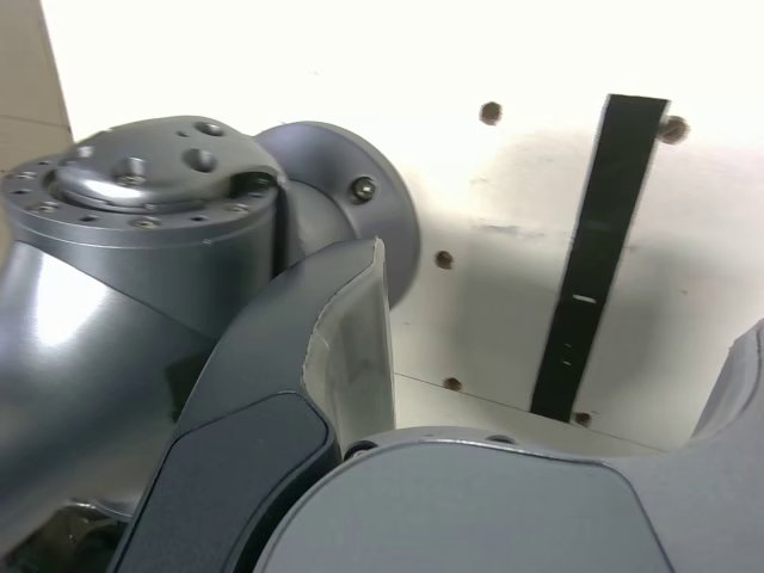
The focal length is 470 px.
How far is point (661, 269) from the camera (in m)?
0.184
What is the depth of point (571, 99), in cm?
17.1
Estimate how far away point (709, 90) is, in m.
0.155
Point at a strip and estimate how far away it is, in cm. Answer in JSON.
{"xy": [629, 118], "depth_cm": 16.6}
